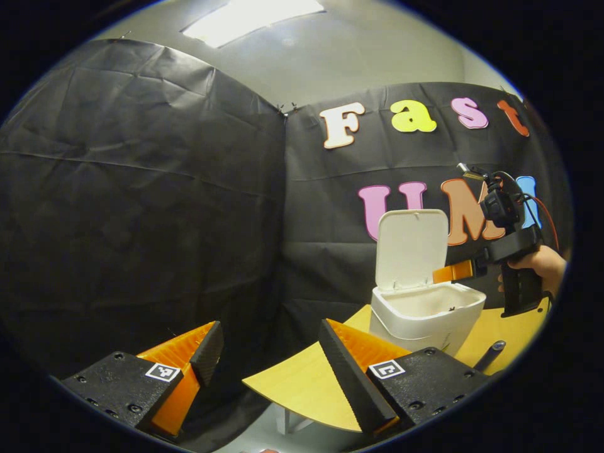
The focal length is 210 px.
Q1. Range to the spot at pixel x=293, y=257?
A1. The camera is 1.08 m from the spot at pixel x=293, y=257.

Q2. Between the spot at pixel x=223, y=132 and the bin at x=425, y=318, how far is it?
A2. Looks like 0.85 m.

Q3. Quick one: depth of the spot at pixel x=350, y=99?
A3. About 0.93 m.

